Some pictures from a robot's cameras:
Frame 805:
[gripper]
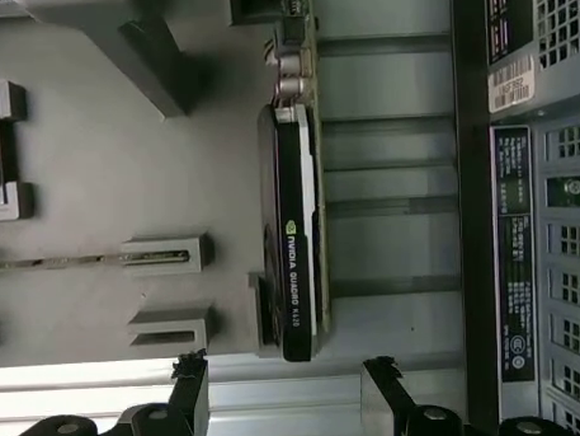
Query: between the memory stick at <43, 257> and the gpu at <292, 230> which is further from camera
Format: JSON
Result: {"result": "memory stick"}
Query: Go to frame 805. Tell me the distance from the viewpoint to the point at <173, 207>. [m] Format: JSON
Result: {"result_m": 0.241}
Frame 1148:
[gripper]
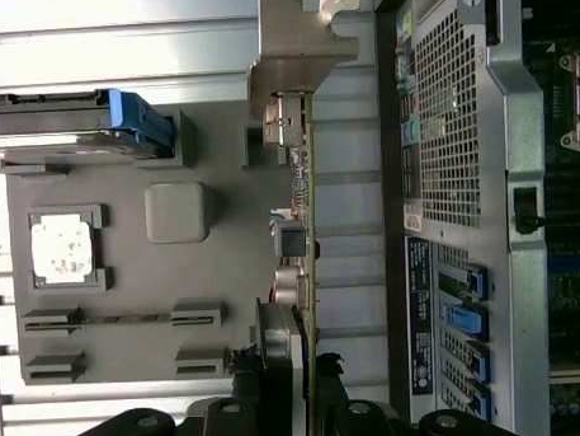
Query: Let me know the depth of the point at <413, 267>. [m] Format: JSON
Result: {"result_m": 0.373}
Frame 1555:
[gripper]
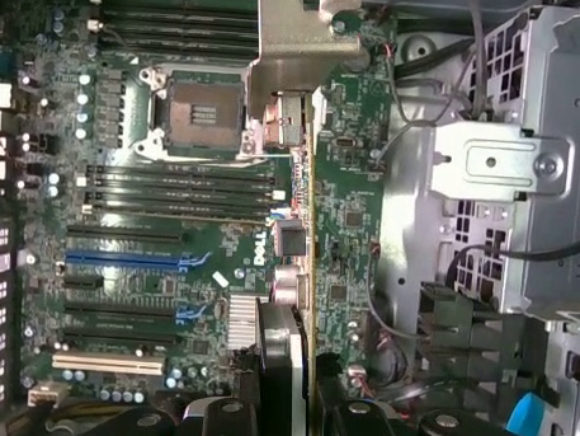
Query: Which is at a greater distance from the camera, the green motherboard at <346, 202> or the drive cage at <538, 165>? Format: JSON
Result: {"result": "green motherboard"}
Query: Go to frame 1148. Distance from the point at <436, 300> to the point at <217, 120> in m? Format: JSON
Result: {"result_m": 0.208}
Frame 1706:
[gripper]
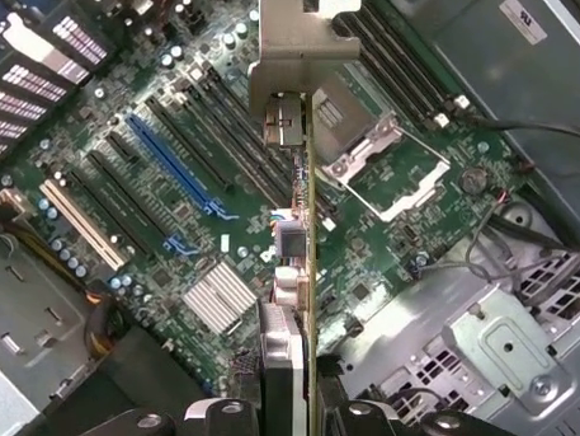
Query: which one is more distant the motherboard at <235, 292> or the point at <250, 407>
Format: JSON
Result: {"result": "motherboard at <235, 292>"}
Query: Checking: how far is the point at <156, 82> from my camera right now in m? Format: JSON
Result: {"result_m": 0.379}
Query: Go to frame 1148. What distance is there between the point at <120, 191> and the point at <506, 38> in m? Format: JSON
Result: {"result_m": 0.271}
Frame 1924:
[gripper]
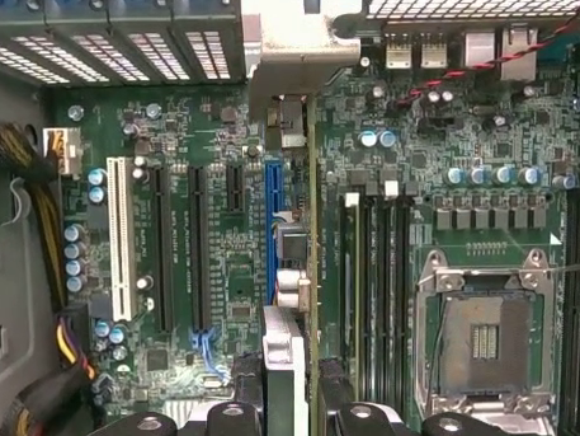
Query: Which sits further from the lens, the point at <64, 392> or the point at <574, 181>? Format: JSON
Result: {"result": "point at <574, 181>"}
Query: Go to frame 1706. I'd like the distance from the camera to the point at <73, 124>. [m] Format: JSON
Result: {"result_m": 0.376}
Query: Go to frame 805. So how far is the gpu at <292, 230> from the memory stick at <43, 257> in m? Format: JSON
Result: {"result_m": 0.141}
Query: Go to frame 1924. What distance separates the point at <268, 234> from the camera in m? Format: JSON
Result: {"result_m": 0.269}
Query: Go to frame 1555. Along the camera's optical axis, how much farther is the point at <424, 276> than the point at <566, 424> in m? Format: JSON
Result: {"result_m": 0.093}
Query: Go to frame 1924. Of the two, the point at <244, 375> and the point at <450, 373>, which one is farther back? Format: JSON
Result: {"result": "point at <450, 373>"}
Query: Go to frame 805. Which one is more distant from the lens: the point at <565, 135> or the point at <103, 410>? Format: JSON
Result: {"result": "point at <103, 410>"}
